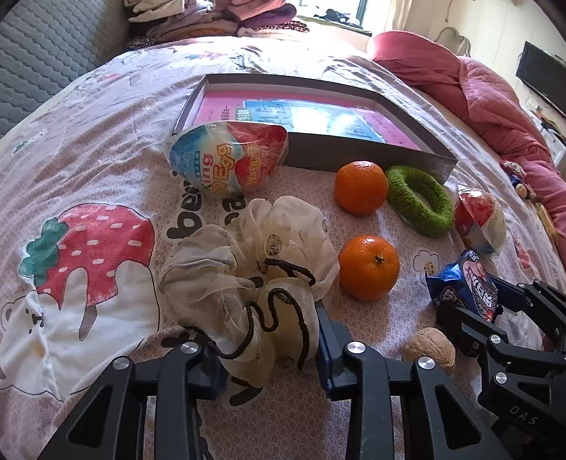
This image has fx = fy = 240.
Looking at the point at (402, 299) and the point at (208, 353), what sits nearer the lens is the point at (208, 353).
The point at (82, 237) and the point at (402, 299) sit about twenty-two centimetres from each other.
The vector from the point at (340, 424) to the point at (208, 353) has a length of seven centimetres.
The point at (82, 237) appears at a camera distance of twelve centimetres.
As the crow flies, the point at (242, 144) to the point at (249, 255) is seven centimetres.
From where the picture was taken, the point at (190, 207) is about fifteen centimetres away.
